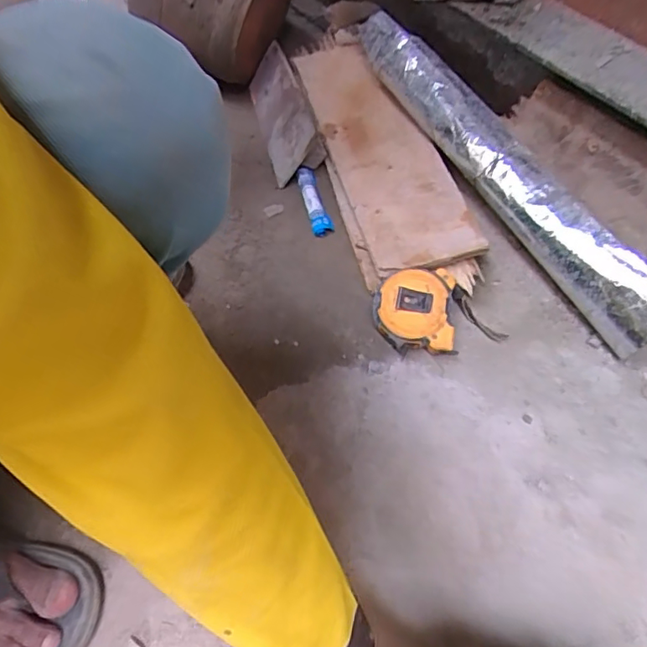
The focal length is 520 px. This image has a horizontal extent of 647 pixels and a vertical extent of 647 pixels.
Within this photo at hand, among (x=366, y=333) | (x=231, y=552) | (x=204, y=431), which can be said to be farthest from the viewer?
(x=366, y=333)

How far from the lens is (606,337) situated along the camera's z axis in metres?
0.504

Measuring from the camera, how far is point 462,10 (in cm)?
62.4

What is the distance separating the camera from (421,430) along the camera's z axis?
486 millimetres

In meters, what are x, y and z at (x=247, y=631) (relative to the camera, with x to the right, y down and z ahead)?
(-0.034, 0.136, 0.231)

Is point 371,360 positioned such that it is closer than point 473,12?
Yes

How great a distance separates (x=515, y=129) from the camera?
0.597 meters

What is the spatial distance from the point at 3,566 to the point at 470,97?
25.43 inches

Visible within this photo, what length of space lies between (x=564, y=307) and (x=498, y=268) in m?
0.079

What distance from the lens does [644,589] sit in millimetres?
419

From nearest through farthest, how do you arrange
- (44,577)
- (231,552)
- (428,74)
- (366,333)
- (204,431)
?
(204,431), (231,552), (44,577), (366,333), (428,74)

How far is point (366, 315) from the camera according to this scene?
0.543 m

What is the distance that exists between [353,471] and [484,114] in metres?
0.423

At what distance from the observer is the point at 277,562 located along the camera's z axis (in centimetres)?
21.8

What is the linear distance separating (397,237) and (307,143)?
6.18 inches

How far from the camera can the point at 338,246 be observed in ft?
1.965

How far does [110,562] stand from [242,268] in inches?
12.42

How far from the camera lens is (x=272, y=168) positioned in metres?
0.649

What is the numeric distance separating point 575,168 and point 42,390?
0.568m

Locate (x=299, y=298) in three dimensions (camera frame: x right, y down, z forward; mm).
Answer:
(-26, -27, 568)

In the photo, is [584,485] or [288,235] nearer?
[584,485]

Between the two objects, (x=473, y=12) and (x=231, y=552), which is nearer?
(x=231, y=552)

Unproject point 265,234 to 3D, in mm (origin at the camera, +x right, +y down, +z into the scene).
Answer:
(-68, -104, 611)
